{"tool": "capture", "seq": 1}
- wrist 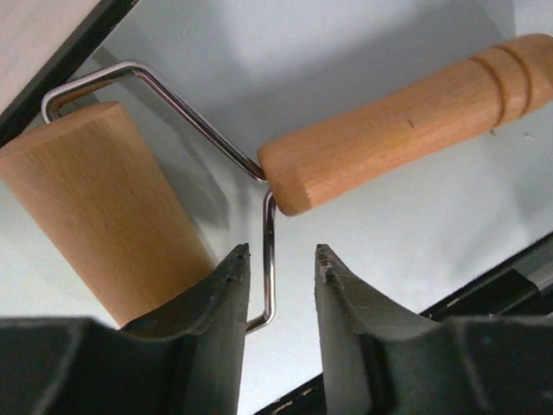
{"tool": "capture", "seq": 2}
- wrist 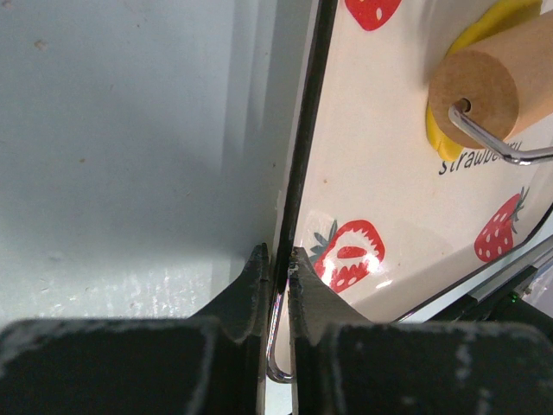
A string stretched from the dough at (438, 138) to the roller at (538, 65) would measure 0.05 metres.
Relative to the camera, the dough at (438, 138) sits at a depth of 0.18 metres.
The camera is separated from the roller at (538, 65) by 0.12 metres.
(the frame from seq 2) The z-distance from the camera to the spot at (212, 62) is 0.10 metres.
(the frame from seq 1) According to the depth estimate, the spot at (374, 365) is 0.05 metres from the camera.
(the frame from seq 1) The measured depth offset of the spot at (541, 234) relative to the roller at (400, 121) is 0.07 metres.
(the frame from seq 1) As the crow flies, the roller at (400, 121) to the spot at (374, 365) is 0.10 metres.
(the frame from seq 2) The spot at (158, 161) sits 0.10 metres from the camera.
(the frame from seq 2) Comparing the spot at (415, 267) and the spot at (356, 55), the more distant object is the spot at (415, 267).
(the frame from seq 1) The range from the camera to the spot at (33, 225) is 0.14 metres.
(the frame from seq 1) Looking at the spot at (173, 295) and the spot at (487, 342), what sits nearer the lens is the spot at (487, 342).
